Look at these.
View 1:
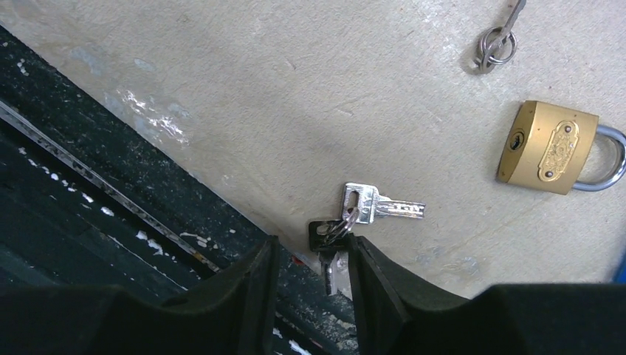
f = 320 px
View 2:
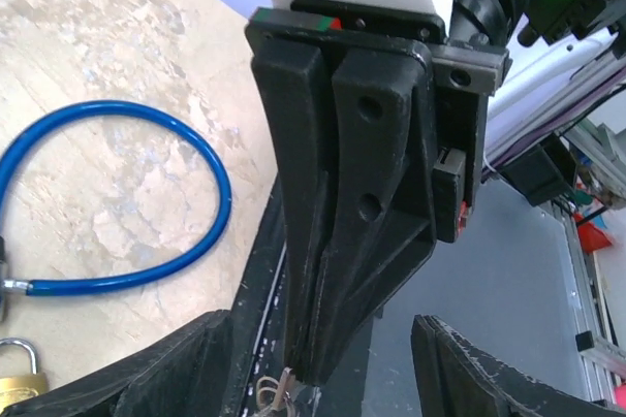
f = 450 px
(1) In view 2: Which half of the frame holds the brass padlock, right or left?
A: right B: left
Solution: B
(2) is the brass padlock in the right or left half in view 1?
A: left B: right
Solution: B
